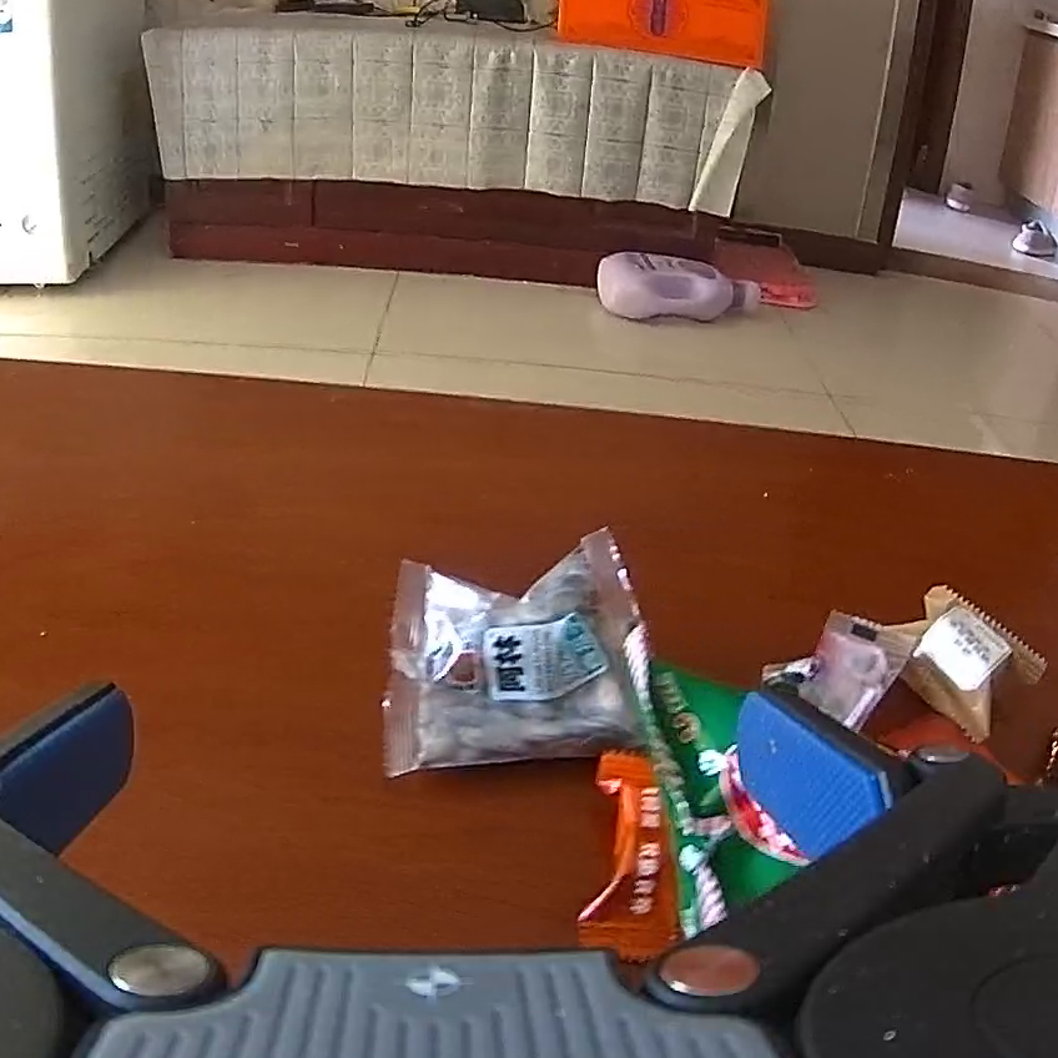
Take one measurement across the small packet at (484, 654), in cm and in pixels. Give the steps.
True size ≈ 8.2 cm
Edges: (391, 664), (625, 639)
Apparent size = sqrt((625 - 391)^2 + (664 - 639)^2) = 235 px
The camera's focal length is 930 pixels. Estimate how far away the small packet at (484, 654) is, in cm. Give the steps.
Depth = focal length * true size / apparent size = 930 * 8.2 / 235 = 32.5 cm
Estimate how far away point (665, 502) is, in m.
0.441
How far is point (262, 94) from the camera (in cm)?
175.4
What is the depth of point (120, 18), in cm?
178.5
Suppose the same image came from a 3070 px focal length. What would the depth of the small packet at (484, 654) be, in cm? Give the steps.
Depth = focal length * true size / apparent size = 3070 * 8.2 / 235 = 107.1 cm
